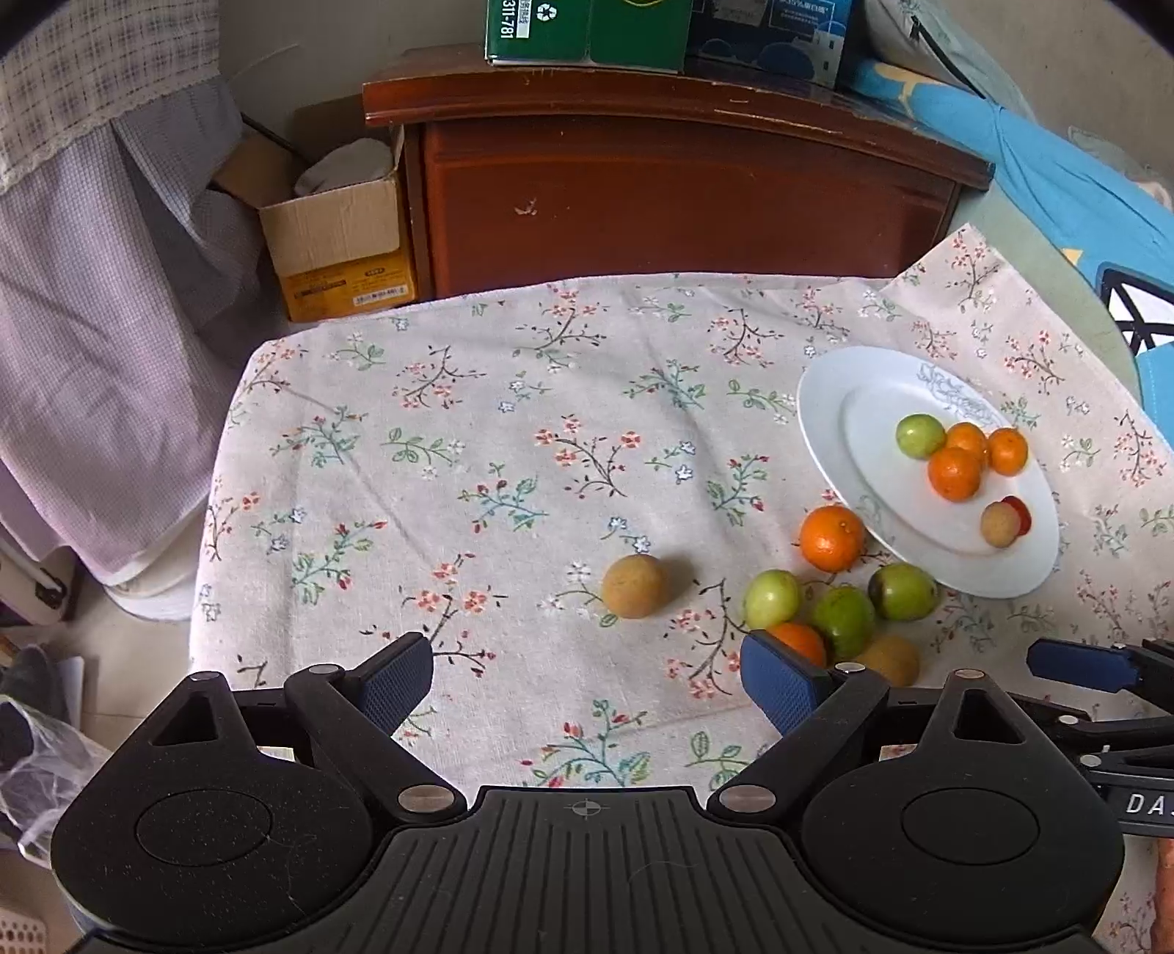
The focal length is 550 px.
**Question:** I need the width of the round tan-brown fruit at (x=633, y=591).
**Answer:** 27 mm

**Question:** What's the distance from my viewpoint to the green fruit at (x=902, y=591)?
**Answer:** 221 mm

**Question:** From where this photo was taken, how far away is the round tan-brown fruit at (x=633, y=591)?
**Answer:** 216 mm

